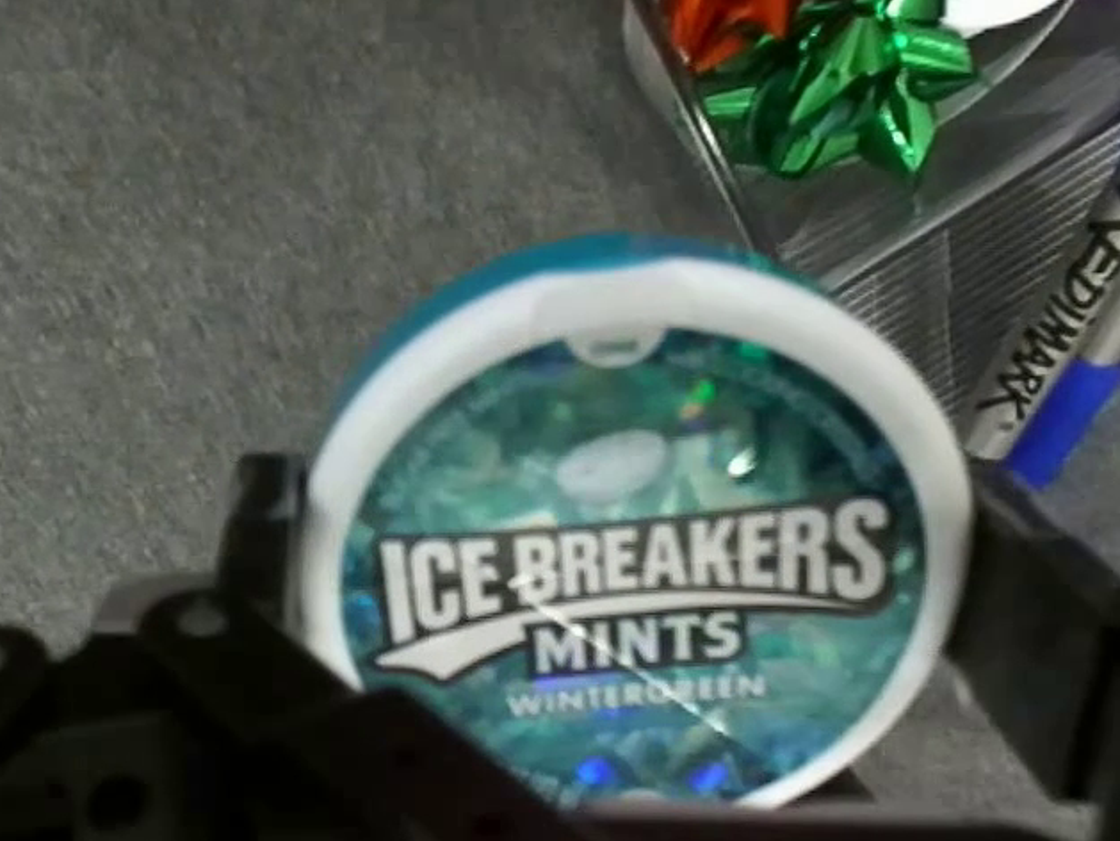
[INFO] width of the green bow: 5.1 cm.
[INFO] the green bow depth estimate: 26.3 cm.
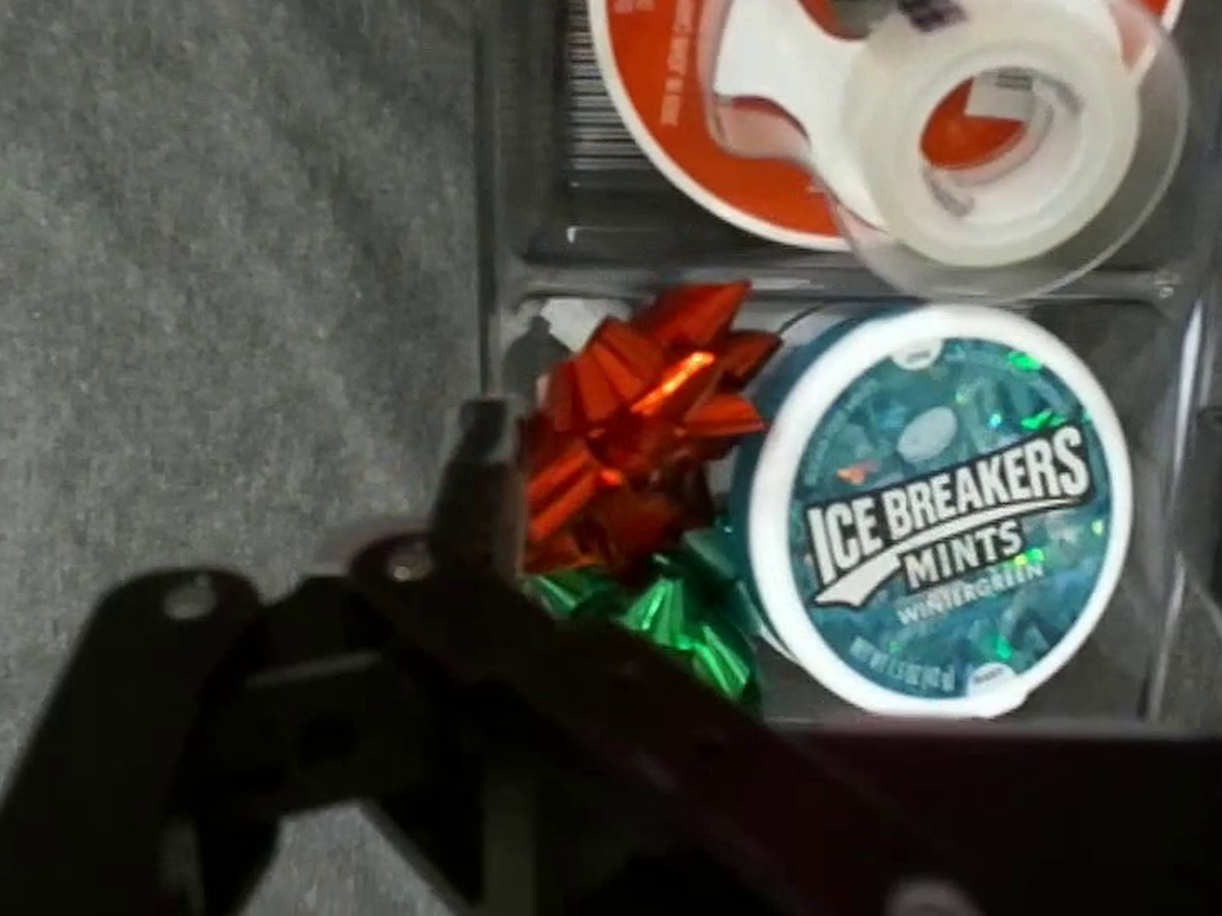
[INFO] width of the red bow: 3.4 cm.
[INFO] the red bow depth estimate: 22.3 cm.
